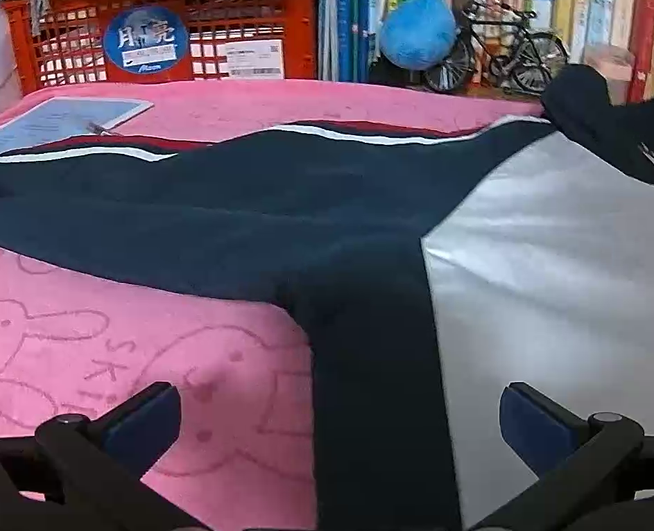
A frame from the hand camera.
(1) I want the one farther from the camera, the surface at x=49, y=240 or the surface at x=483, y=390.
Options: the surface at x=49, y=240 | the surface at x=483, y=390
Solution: the surface at x=49, y=240
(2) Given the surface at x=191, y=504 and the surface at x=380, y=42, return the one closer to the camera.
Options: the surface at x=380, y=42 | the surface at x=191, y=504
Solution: the surface at x=191, y=504
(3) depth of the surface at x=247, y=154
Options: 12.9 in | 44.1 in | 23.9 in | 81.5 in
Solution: 12.9 in
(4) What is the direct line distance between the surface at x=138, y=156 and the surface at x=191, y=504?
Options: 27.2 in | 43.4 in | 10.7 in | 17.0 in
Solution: 10.7 in
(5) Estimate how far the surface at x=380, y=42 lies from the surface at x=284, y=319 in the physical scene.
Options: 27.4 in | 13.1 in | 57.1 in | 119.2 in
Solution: 13.1 in
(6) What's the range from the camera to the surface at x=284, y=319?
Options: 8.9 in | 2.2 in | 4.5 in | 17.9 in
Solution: 8.9 in
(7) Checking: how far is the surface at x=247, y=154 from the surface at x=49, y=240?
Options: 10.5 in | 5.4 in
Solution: 5.4 in
